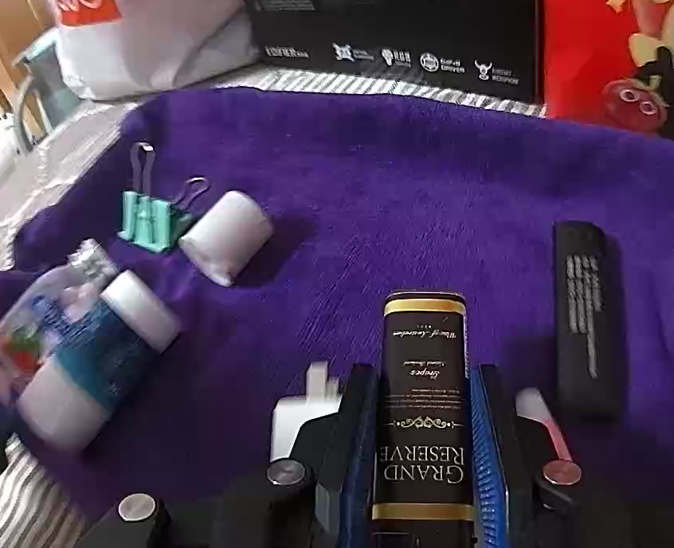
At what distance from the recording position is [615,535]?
57mm

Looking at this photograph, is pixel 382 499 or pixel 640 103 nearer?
pixel 382 499

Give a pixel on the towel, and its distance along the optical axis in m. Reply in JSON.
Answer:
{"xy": [416, 189], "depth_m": 0.220}

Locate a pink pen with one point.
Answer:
(542, 416)

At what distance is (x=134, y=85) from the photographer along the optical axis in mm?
356

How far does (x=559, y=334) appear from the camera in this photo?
0.495 ft

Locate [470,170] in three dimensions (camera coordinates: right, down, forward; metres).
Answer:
(0.058, -0.046, 0.207)

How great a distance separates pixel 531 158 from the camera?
189mm

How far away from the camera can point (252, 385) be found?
0.602 ft

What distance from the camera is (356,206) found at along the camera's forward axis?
22.5 cm

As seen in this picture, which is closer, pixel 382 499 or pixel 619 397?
pixel 382 499

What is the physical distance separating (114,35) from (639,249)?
36.1cm

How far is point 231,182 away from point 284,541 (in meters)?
0.218

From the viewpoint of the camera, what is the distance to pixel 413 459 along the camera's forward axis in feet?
0.356

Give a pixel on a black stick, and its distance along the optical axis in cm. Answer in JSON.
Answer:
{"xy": [586, 316], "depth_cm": 14.9}

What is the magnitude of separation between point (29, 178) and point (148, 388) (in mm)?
300

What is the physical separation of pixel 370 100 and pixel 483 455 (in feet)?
0.578

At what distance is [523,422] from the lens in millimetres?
93

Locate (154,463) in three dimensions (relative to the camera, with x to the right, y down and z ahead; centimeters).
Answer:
(-7.4, 7.3, 17.3)

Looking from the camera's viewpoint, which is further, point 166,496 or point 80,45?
point 80,45
